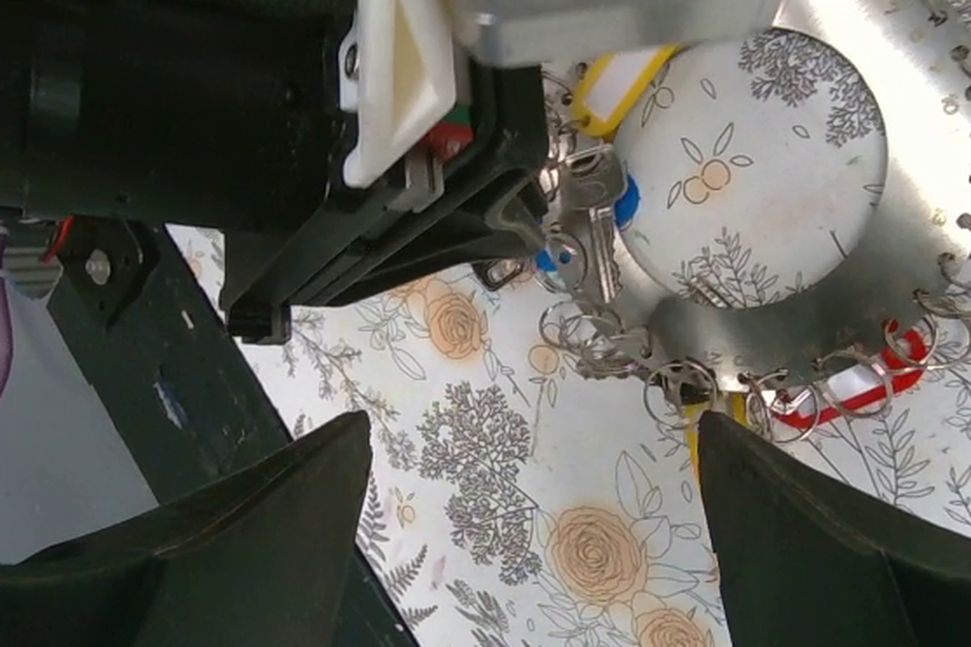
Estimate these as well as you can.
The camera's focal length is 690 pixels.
Question: Whether the key @ (597, 183) is to the gripper's right. True or false?
Answer: True.

Question: Measured only along the gripper's pointing direction, how far away from the fingertips is the key @ (597, 183)?
Answer: 4.4in.

